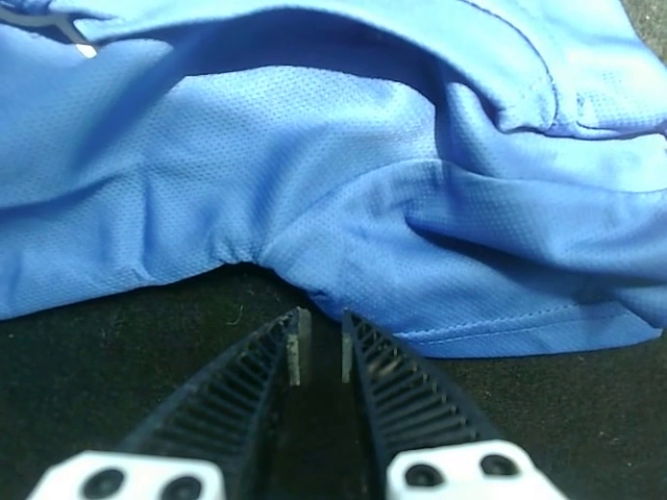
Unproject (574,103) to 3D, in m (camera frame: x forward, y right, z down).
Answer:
(0.133, 0.069, -0.039)

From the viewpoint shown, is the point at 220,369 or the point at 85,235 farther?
the point at 85,235

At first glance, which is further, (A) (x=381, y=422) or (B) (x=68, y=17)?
(B) (x=68, y=17)

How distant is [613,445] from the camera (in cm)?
17.5

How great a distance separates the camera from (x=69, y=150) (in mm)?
130

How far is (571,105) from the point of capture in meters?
0.13

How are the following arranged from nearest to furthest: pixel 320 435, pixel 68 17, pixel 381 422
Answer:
1. pixel 381 422
2. pixel 68 17
3. pixel 320 435

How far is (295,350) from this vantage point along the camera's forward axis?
12.1cm

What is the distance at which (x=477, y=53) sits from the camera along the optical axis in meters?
0.13

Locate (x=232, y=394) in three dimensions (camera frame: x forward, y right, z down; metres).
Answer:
(0.099, -0.020, 0.031)

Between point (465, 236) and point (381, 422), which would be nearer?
point (381, 422)

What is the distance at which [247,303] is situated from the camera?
0.16 m

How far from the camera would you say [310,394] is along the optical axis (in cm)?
16.1

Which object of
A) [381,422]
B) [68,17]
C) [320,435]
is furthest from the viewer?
[320,435]

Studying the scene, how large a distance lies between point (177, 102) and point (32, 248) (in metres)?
0.06

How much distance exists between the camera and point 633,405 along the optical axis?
173 millimetres

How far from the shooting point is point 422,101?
135mm

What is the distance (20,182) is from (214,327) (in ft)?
0.23

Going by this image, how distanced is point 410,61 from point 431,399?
89 mm

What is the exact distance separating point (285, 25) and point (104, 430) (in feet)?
0.48

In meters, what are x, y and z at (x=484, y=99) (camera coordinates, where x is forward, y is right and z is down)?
(0.130, 0.042, -0.039)

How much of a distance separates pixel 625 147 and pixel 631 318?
0.06 metres

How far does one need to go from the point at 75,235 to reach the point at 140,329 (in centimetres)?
3.9
